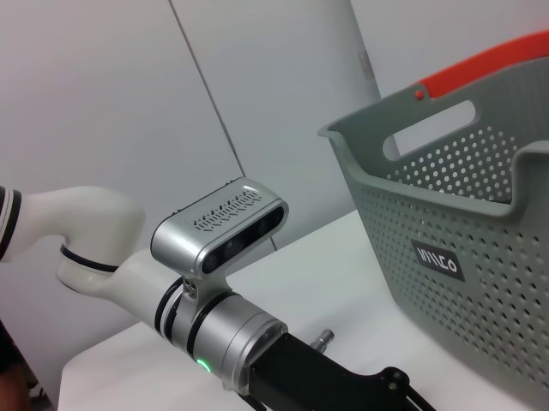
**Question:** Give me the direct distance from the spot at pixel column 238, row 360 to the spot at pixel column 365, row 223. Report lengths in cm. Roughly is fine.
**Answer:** ~19 cm

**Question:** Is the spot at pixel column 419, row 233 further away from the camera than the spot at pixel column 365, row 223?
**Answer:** nope

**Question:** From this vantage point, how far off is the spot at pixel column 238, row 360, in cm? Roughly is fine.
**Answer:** ~37 cm

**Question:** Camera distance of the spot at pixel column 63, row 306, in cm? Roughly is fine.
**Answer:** ~79 cm

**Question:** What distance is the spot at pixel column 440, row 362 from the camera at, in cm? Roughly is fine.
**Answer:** ~43 cm

